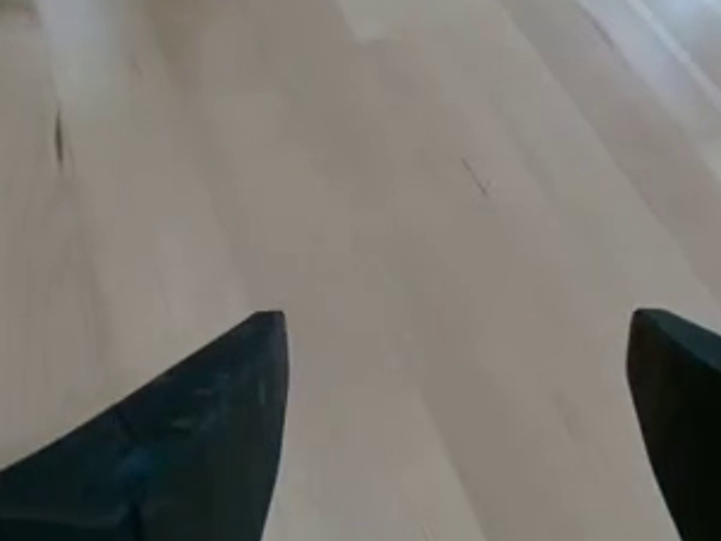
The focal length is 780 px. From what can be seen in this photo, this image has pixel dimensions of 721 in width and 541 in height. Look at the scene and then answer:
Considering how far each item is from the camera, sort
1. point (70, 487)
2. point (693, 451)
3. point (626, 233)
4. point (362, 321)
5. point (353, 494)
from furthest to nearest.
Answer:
point (626, 233) > point (362, 321) > point (353, 494) > point (693, 451) > point (70, 487)

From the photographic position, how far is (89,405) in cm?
25.1

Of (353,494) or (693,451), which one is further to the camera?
(353,494)

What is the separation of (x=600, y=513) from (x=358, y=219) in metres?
0.140

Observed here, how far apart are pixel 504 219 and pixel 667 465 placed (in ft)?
0.777

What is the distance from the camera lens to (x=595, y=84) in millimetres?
393

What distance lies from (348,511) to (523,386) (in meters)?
0.079

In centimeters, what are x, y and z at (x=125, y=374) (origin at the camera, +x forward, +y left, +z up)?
(25.8, 7.6, -3.4)

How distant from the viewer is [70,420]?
247 mm

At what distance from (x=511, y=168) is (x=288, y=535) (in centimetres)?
18.7

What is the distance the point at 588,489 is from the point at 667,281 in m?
0.105

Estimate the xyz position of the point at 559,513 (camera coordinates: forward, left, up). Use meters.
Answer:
(0.257, -0.065, -0.079)

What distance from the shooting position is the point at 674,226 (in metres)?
0.343

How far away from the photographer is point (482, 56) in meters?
0.389

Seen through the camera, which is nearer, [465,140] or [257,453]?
[257,453]

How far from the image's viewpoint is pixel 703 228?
1.134 feet

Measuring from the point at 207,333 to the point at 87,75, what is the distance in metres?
0.138

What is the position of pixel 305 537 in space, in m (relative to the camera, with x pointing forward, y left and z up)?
(0.239, 0.016, -0.080)

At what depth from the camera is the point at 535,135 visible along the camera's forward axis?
362 mm

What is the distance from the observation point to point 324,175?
1.062 feet

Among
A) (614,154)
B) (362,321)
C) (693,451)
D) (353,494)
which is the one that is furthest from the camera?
(614,154)

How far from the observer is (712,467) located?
85 millimetres

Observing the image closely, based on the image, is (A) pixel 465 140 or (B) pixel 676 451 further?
(A) pixel 465 140
